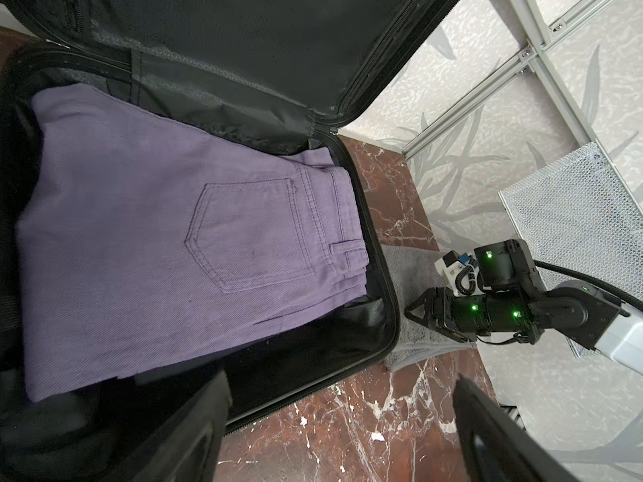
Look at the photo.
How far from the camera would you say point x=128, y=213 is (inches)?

10.3 inches.

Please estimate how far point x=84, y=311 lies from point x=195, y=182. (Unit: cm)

15.0 centimeters.

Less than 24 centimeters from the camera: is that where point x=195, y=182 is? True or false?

False.

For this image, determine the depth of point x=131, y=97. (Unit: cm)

29.7 centimeters.

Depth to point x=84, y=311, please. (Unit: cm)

21.3 centimeters.

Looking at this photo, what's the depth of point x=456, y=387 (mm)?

91 millimeters.

